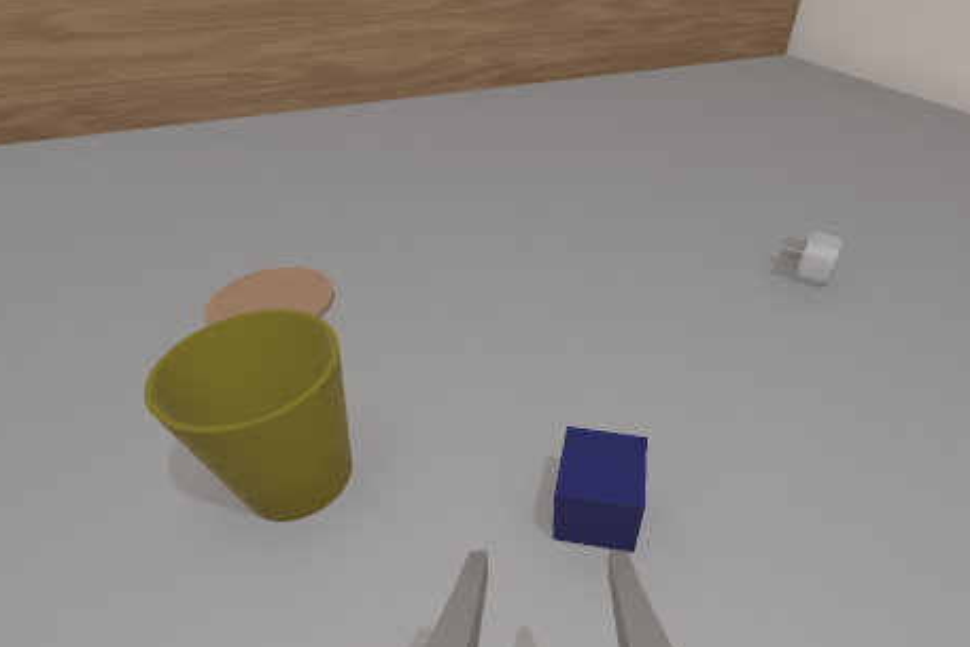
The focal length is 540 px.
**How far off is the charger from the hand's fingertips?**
379 millimeters

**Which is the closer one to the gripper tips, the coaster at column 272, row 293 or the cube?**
the cube

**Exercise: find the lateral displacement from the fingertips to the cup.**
159 millimeters to the left

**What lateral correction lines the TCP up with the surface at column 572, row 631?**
11 millimeters to the right

